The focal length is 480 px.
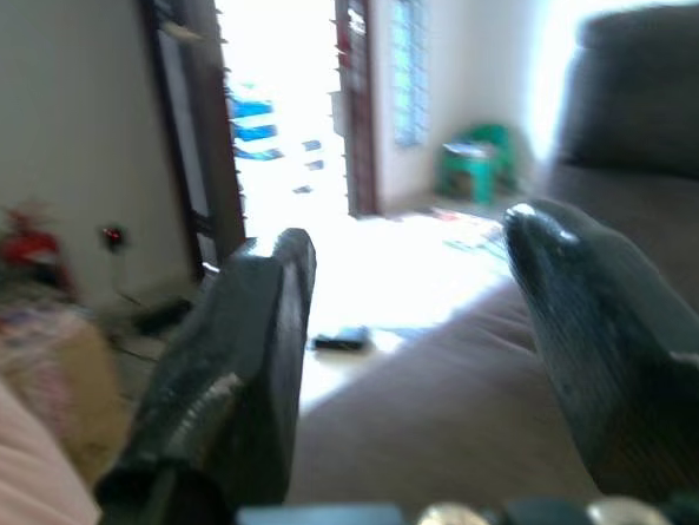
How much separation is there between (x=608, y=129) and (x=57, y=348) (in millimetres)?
980

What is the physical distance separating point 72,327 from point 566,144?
3.024 feet

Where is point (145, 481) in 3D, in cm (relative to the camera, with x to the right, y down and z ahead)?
(-2.4, 2.6, 5.7)

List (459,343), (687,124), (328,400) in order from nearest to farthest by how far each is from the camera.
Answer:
1. (328,400)
2. (459,343)
3. (687,124)

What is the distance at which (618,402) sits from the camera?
6.5 centimetres

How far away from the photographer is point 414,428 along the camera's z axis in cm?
41.6

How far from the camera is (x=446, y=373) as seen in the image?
1.597ft

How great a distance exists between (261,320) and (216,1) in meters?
1.033

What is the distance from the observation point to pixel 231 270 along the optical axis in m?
0.071

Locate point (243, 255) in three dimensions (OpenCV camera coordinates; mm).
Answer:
(-17, -1, 74)

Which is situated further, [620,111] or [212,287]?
[620,111]

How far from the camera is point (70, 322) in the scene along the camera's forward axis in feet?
2.950

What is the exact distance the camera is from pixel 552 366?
3.32 inches

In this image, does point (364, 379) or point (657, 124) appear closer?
point (364, 379)

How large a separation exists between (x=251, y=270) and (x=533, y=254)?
0.169ft

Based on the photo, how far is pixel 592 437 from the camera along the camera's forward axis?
7.3cm

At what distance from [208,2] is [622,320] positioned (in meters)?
1.026

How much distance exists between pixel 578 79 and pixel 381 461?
0.648 metres

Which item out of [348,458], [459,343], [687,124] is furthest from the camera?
[687,124]

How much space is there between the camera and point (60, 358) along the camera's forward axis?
847 mm

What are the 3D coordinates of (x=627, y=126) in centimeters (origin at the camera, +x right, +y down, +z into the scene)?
(41.4, -20.2, 69.1)

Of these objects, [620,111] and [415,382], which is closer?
[415,382]

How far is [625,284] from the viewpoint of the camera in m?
0.065
